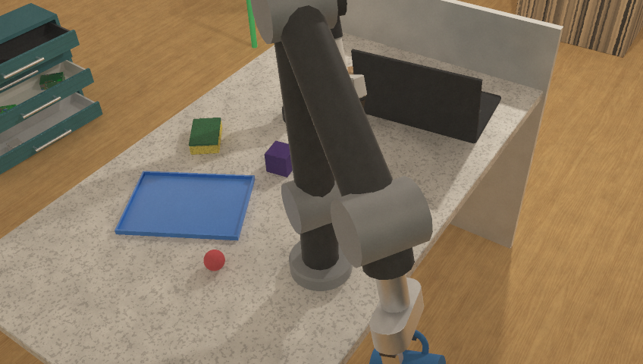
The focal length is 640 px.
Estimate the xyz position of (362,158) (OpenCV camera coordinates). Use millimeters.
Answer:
(55, -32, 848)

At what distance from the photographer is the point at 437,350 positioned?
184.4cm

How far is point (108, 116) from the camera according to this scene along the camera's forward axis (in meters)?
2.79

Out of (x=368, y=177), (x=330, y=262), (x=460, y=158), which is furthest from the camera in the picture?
(x=460, y=158)

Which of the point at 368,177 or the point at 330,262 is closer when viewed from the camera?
the point at 368,177

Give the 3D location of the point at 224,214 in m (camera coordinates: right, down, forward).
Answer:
(-0.212, 0.071, 1.407)

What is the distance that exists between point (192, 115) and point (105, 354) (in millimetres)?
734

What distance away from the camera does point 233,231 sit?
4.481 feet

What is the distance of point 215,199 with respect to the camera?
1.45 metres

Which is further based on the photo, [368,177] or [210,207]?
[210,207]

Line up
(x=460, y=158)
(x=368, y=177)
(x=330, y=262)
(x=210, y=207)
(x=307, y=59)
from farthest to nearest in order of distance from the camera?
(x=460, y=158)
(x=210, y=207)
(x=330, y=262)
(x=307, y=59)
(x=368, y=177)

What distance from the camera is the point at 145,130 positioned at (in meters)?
2.70

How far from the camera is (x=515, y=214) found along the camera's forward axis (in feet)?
6.66

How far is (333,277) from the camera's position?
48.07 inches

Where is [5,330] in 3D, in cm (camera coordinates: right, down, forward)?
(-59.0, 27.7, 120.0)

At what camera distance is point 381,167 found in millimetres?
851

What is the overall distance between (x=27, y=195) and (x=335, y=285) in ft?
5.40

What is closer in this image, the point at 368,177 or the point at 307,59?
the point at 368,177

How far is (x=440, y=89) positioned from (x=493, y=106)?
24.5 cm

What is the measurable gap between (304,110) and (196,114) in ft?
2.46

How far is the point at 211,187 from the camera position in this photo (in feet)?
4.84

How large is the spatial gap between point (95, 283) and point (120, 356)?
190 mm

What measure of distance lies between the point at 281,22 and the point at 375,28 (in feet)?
3.47
